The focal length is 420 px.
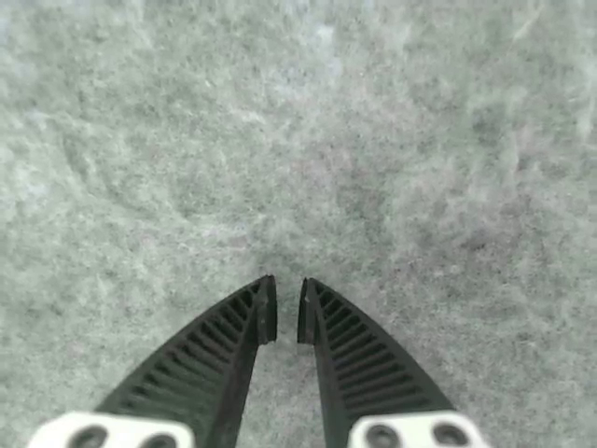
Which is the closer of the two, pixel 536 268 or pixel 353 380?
pixel 353 380

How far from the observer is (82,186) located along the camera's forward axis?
12.2 centimetres

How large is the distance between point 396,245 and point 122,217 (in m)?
0.083

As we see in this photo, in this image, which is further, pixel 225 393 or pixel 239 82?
pixel 239 82

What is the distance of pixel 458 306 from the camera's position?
0.446ft

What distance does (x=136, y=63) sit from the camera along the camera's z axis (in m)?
0.122

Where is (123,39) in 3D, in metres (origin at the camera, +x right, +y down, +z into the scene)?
(-0.049, -0.051, 0.122)

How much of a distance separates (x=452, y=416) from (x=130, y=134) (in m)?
0.107

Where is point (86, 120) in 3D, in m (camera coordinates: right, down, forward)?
(-0.059, -0.028, 0.122)

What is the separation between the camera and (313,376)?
0.432ft

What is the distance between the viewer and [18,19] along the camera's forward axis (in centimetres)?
11.8

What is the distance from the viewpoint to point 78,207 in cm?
12.2

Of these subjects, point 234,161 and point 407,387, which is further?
point 234,161

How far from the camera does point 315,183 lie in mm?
129

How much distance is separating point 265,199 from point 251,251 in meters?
0.016

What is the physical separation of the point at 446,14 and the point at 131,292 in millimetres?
126

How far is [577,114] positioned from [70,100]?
0.507 ft

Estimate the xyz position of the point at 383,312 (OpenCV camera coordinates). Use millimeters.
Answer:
(28, 30, 133)

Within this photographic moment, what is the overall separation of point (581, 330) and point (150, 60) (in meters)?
0.161

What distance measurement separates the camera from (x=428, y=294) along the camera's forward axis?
0.134m

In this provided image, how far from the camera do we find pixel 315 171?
129mm
